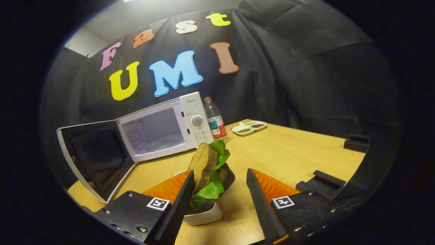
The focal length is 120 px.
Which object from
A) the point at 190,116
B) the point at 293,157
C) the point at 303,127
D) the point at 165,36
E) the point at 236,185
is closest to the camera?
the point at 236,185

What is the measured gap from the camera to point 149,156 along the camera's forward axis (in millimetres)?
470

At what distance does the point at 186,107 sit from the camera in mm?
430

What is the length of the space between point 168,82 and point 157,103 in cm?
16.8

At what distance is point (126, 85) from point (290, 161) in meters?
1.047

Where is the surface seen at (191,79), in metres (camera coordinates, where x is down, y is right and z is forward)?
(-0.316, -0.171, 0.749)

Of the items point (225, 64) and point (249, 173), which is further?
point (225, 64)

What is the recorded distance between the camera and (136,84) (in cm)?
71.0

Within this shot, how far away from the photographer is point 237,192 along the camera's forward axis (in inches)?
8.03

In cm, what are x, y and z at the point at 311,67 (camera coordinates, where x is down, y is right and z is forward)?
(-33.5, 49.4, 45.3)

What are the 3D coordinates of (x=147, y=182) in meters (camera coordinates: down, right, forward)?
(0.216, -0.223, 0.299)

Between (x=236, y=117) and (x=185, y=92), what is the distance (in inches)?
15.29

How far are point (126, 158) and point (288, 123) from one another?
3.238 ft

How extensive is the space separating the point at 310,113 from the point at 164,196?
2.475ft

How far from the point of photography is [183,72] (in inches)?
29.04

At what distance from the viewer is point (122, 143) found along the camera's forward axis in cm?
42.7

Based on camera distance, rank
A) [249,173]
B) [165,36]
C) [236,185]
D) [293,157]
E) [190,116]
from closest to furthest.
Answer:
[249,173] → [236,185] → [293,157] → [190,116] → [165,36]

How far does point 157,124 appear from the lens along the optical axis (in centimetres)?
49.2

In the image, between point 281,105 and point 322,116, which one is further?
point 281,105

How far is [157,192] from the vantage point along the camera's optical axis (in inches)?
3.28

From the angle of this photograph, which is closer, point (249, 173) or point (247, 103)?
point (249, 173)

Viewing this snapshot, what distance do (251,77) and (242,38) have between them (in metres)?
0.406

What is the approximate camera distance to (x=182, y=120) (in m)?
0.460
